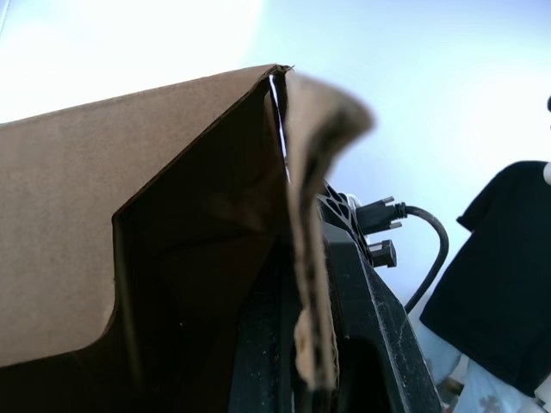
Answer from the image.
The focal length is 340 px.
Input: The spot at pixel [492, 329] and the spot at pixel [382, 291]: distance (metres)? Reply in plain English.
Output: The real-world distance between the spot at pixel [492, 329] and the spot at pixel [382, 291] is approximately 0.998 m.
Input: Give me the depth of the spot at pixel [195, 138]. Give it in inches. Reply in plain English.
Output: The estimated depth of the spot at pixel [195, 138] from the camera is 2.5 in.
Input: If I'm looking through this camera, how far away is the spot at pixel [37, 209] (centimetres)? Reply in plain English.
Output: The spot at pixel [37, 209] has a depth from the camera of 6.5 cm.
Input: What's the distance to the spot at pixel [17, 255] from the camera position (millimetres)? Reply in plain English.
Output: Measured from the camera, the spot at pixel [17, 255] is 64 mm away.
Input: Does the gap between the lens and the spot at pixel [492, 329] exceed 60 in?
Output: No.
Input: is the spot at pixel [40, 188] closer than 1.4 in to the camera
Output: No.
